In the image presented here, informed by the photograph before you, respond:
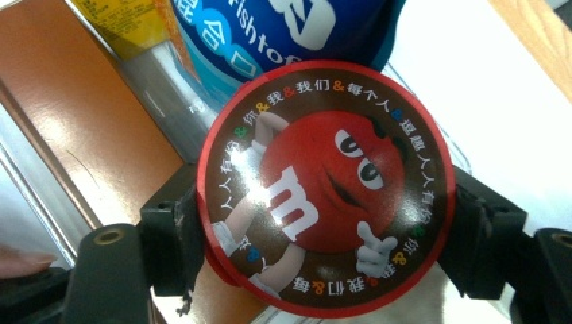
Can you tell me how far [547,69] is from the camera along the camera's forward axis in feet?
0.879

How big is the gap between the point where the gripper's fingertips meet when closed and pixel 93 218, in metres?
0.093

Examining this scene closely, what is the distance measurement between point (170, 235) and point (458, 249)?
2.85 inches

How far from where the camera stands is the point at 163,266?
70mm

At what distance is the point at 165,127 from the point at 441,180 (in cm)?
17.2

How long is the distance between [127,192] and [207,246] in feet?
0.223

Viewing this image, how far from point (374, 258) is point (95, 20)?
7.08 inches

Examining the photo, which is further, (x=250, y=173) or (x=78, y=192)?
(x=78, y=192)

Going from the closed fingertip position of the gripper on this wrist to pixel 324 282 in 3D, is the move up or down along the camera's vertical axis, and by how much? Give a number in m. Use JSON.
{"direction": "down", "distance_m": 0.025}

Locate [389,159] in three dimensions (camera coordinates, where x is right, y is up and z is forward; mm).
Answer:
(28, 0, 79)

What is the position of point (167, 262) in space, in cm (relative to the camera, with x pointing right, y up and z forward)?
(-2.8, -2.4, 7.0)

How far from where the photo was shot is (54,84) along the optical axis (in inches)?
5.25

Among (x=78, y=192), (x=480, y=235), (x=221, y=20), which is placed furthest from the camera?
(x=78, y=192)

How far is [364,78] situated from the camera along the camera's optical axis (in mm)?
80

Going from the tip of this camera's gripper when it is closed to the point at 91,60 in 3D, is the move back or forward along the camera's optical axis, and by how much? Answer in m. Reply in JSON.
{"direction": "forward", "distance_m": 0.026}

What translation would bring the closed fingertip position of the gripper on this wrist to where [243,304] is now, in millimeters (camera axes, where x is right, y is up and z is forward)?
(-27, -55, 13)

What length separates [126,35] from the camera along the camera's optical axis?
178 millimetres

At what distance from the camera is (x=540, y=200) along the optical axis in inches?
8.70

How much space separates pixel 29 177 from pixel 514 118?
34.9 centimetres

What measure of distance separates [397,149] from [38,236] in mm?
209

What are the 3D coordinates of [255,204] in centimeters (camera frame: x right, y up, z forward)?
(-0.8, -1.1, 7.9)

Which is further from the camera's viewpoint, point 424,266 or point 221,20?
point 221,20

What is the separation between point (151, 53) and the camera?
0.204 m

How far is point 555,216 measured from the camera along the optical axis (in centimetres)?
22.0

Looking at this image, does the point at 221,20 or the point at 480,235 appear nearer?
the point at 480,235

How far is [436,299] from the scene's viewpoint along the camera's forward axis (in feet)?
0.604

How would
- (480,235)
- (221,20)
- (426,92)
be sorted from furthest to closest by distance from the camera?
(426,92) → (221,20) → (480,235)
